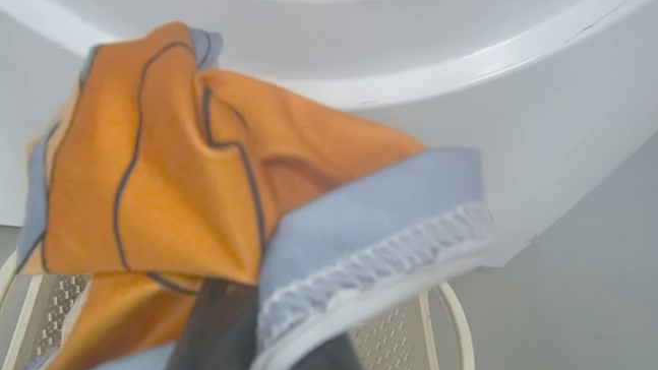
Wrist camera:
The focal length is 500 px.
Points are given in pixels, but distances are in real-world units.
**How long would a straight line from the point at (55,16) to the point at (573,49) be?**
Approximately 300 mm

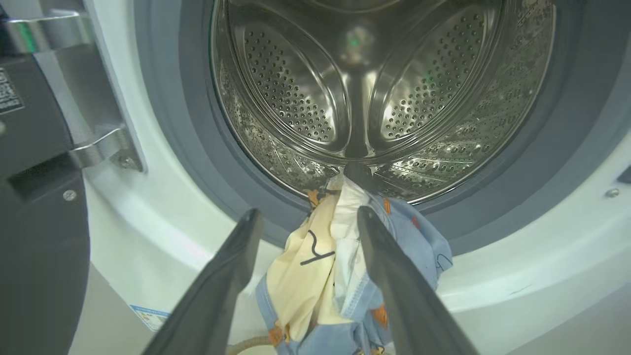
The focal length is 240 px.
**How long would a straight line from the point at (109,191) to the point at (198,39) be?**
Approximately 152 mm

